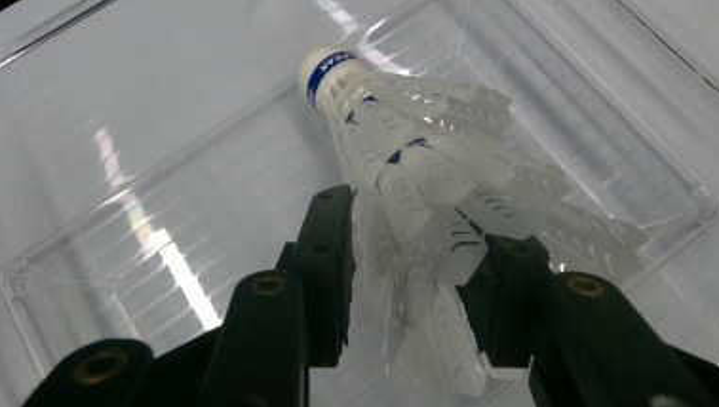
Q1. How far away from the viewer does the spot at (187, 305) sit? Tell me briefly.
A1. Approximately 17 cm.

Q2. Does the spot at (213, 250) appear closer to the camera than the spot at (335, 217) in this picture?
A2. no

Q3. how far away is the spot at (116, 31) from the camera in this shot
Tell me briefly.
A3. Approximately 21 cm.

Q4. What is the Euclidean distance between the spot at (335, 217) and the spot at (571, 4)? Tell me briefly.
A4. I get 17 cm.

